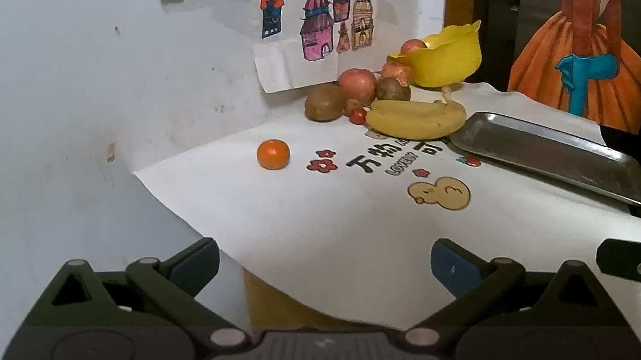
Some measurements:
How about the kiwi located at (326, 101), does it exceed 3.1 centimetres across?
Yes.
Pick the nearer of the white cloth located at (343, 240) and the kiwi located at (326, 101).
Going with the white cloth.
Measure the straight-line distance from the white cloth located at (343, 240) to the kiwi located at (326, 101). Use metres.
The distance is about 0.25 metres.
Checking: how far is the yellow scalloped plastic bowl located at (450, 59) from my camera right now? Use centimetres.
Estimated at 60 centimetres.
